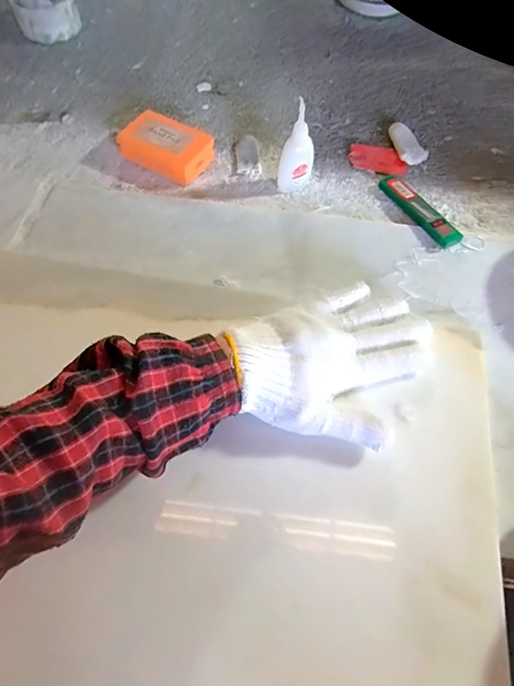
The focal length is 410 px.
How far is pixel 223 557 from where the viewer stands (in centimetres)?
31.1

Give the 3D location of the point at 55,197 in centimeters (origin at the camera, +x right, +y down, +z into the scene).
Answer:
(-21.8, -15.9, 44.3)

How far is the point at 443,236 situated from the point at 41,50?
1.913ft

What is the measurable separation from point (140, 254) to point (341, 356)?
0.740 feet

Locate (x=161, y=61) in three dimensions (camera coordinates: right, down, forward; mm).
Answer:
(-133, -393, 549)

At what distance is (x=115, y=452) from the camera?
0.238 m

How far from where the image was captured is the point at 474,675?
0.272 meters

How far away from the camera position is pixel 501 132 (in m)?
0.511

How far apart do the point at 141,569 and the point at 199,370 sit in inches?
6.42

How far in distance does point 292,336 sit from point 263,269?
0.111m

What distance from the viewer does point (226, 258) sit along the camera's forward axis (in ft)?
1.341

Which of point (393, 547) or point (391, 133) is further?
point (391, 133)

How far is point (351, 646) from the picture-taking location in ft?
0.944

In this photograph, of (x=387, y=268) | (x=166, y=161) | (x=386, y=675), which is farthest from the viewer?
(x=166, y=161)

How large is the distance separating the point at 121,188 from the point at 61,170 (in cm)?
7.4

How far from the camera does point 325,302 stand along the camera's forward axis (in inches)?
13.94

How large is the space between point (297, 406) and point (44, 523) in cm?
16.6

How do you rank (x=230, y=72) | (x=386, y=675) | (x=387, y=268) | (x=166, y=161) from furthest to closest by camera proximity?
(x=230, y=72)
(x=166, y=161)
(x=387, y=268)
(x=386, y=675)

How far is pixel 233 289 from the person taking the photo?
1.278 feet

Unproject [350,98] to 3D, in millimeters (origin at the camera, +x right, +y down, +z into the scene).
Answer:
(128, -336, 535)

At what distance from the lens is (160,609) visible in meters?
0.311

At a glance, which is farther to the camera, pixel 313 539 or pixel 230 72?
pixel 230 72
